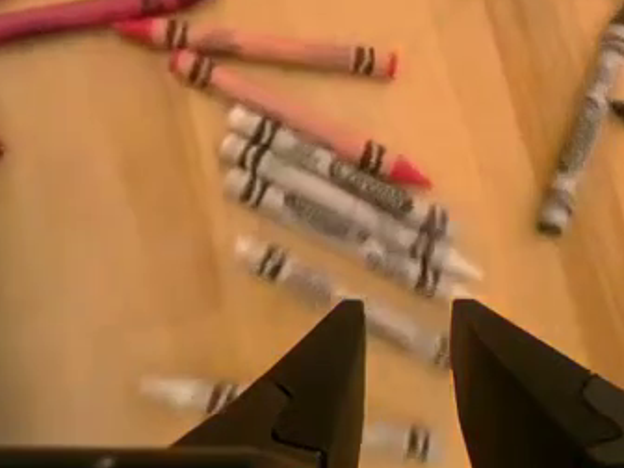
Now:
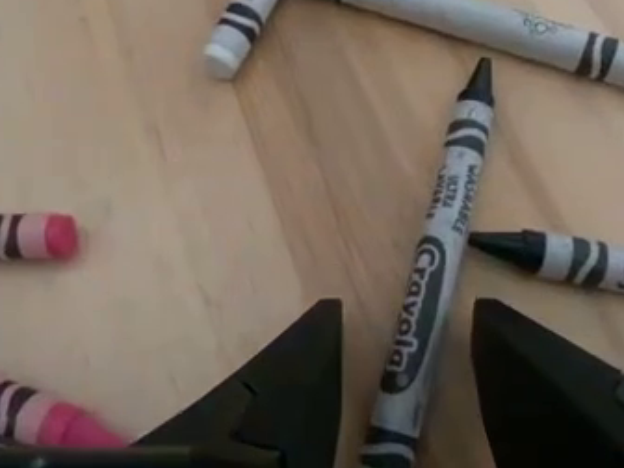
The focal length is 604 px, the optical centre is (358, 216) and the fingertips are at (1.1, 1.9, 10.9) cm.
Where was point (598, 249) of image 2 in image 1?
out of view
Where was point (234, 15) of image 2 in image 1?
out of view
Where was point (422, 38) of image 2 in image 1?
out of view
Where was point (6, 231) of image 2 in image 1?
[368, 58]
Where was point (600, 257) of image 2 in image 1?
out of view
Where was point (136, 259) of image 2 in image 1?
[427, 85]
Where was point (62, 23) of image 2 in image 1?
out of view
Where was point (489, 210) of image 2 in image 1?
[621, 90]
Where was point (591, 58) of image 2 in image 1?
out of view
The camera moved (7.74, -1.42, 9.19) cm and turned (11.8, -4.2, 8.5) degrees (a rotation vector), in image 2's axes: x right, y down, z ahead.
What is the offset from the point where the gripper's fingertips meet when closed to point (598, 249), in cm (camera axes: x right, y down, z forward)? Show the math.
In image 1: out of view, so can't triangulate
Depth by eye ≈ 11.0 cm
Right of the camera = (x - centre x) × depth / focal length = (598 - 358) × 11.0 / 604 = 4.4 cm
Down from the camera = (y - centre y) × depth / focal length = (249 - 216) × 11.0 / 604 = 0.6 cm
Offset = (right, down, depth) - fingertips = (4.4, 0.6, 11.0) - (1.1, 1.9, 10.9) = (3.3, -1.3, 0.1) cm
If I closed now, would that point be between the fingertips? maybe
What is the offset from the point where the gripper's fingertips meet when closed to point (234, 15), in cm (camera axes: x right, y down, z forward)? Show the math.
In image 1: out of view, so can't triangulate
Depth by eye ≈ 12.8 cm
Right of the camera = (x - centre x) × depth / focal length = (234 - 358) × 12.8 / 604 = -2.6 cm
Down from the camera = (y - centre y) × depth / focal length = (15 - 216) × 12.8 / 604 = -4.3 cm
Offset = (right, down, depth) - fingertips = (-2.6, -4.3, 12.8) - (1.1, 1.9, 10.9) = (-3.7, -6.2, 1.9) cm
If I closed now, would that point be between the fingertips? no
